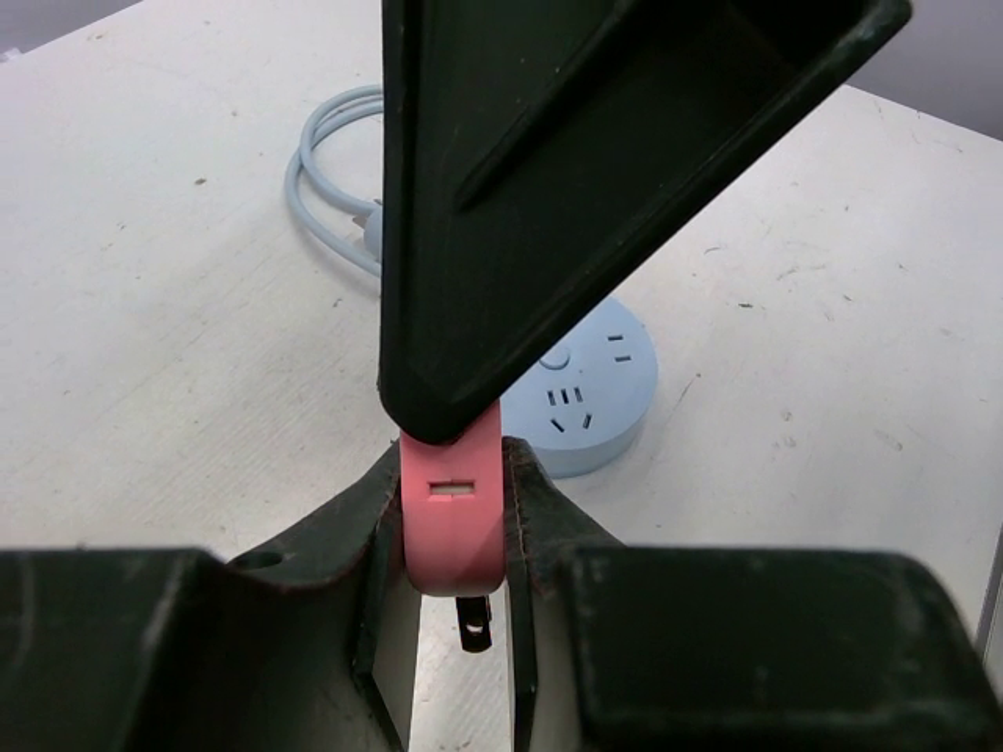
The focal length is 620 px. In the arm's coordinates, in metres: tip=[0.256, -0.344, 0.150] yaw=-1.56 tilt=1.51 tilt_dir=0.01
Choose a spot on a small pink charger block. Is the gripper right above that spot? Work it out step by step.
Small pink charger block: at (450, 484)
Where the gripper would land: (467, 451)
Offset right in the image ≈ -0.002 m
Offset up in the image ≈ -0.029 m
Image right, in the arm's axes = (cos(yaw), sin(yaw)) = (cos(-1.56), sin(-1.56)) = (0.011, -1.000)
Image up, in the arm's axes = (-sin(yaw), cos(yaw)) = (1.000, 0.011)
Move = offset right · image right + offset up · image up = -0.002 · (0.011, -1.000) + (-0.029) · (1.000, 0.011) = (-0.029, 0.002) m
Goal = tip + move = (0.256, -0.344) + (-0.029, 0.002) = (0.227, -0.342) m
Length of the move = √((-0.029)² + 0.002²) = 0.029 m
Lined up (within 0.02 m)? 0.029 ≥ 0.02, so no
